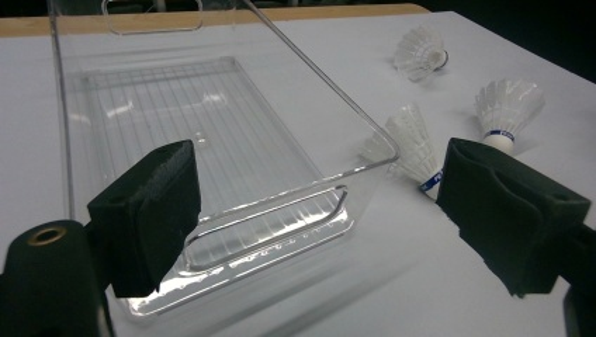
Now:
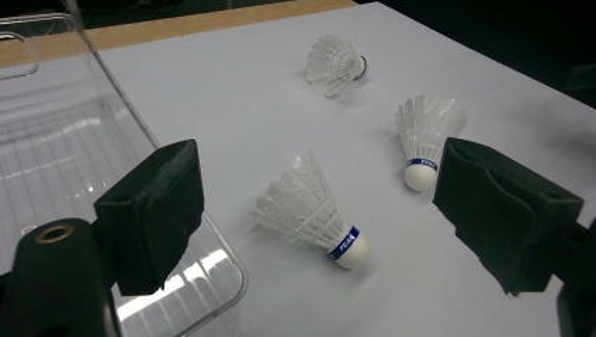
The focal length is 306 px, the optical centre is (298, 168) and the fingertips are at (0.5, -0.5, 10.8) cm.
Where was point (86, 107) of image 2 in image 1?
[224, 62]
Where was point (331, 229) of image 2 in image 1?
[426, 164]
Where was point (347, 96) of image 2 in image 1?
[429, 82]
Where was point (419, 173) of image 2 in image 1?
[498, 141]
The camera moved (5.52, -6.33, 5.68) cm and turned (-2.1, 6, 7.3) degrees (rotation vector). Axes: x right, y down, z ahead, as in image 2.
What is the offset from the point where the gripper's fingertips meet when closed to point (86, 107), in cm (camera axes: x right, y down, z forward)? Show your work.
Same point in image 1: (224, 62)
Lens distortion: small
Corrected for the turn = (224, 62) rotated by (2.1, -6, -7.3) degrees = (173, 58)
Shift in x = 173 − 86 = 87 px
Pixels from centre = 173 − 298 = -125 px
Depth = (focal length × move right − pixels from centre × move ahead) ÷ shift = (306 × 5.52 − (-125) × 5.68) ÷ 87 = (1689.12 − (-710)) ÷ 87 = 2399.12 ÷ 87 = 27.6 cm
Right of the camera ≈ -19.3 cm
Down from the camera ≈ -5.6 cm
Offset = (right, down, depth) − fingertips = (-19.3, -5.6, 27.6) − (0.5, -0.5, 10.8) = (-19.8, -5.1, 16.8) cm
If I closed now, would that point be between the fingertips? no
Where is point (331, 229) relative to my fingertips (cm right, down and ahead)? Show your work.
Same point in image 1: (426, 164)
Lens distortion: small
Corrected for the turn = (426, 164) rotated by (2.1, -6, -7.3) degrees = (388, 139)
Shift in y = 139 − 229 = -90 px
Pixels from centre = 139 − 168 = -29 px
Depth = (focal length × move down − pixels from centre × move ahead) ÷ shift = (306 × (-6.33) − (-29) × 5.68) ÷ (-90) = (-1936.98 − (-164.72)) ÷ (-90) = -1772.26 ÷ (-90) = 19.7 cm
Right of the camera = (x − centre x) × depth ÷ focal length = (331 − 298) × 19.7 ÷ 306 = 2.1 cm
Down from the camera = (y − centre y) × depth ÷ focal length = (229 − 168) × 19.7 ÷ 306 = 3.9 cm
Offset = (right, down, depth) − fingertips = (2.1, 3.9, 19.7) − (0.5, -0.5, 10.8) = (1.6, 4.4, 8.9) cm
If I closed now, would that point be between the fingertips? no
